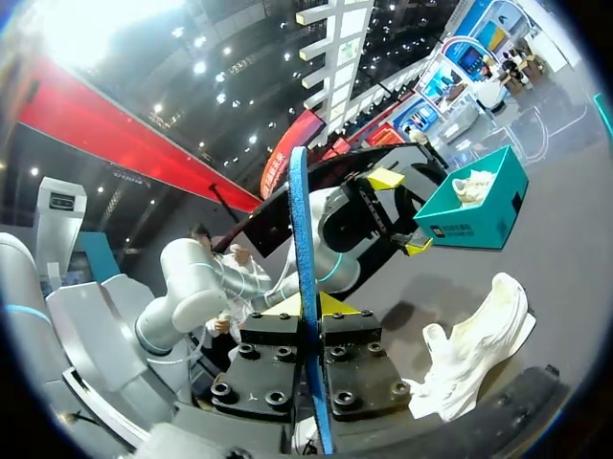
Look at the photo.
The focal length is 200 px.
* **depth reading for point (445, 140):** 5.02 m
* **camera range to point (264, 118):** 5.93 m
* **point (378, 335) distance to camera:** 0.07 m
